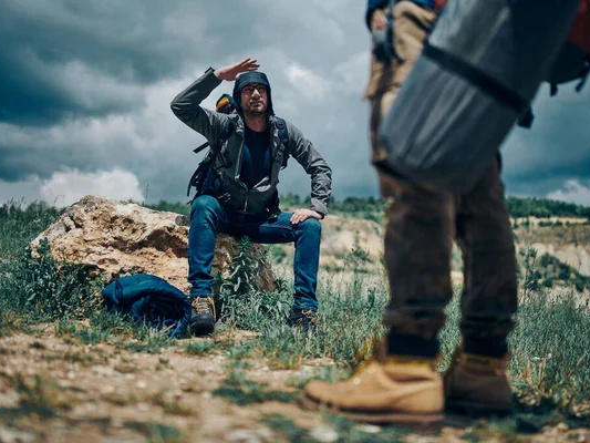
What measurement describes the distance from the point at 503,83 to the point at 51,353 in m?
2.45

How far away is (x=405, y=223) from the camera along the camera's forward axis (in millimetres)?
1752

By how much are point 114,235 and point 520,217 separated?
5415cm

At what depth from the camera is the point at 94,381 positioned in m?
2.08

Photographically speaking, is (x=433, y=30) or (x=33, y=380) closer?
(x=433, y=30)

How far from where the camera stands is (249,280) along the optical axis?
4.81 metres

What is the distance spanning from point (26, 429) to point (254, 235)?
3.43 m

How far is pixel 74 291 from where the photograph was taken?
424 centimetres

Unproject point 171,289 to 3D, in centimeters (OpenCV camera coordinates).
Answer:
(-99, 55, 385)

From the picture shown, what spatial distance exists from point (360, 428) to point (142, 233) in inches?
146

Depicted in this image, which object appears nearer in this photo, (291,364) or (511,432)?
(511,432)

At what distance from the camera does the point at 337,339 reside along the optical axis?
11.4ft

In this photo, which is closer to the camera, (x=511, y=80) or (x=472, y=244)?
(x=511, y=80)

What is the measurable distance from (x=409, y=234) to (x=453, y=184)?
0.26 m

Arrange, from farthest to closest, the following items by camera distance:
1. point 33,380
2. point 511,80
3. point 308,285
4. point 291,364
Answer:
point 308,285 → point 291,364 → point 33,380 → point 511,80

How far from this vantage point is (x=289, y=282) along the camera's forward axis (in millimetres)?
6445

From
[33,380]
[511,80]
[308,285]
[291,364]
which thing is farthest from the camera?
[308,285]

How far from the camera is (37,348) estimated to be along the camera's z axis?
102 inches

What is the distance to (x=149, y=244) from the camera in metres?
4.89

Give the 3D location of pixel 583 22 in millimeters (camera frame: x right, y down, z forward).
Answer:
(1152, -792, 1872)

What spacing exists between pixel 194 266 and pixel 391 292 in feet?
8.72

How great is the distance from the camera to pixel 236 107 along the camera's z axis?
15.7 feet

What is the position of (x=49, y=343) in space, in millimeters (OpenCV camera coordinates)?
(-1457, 726, 2863)
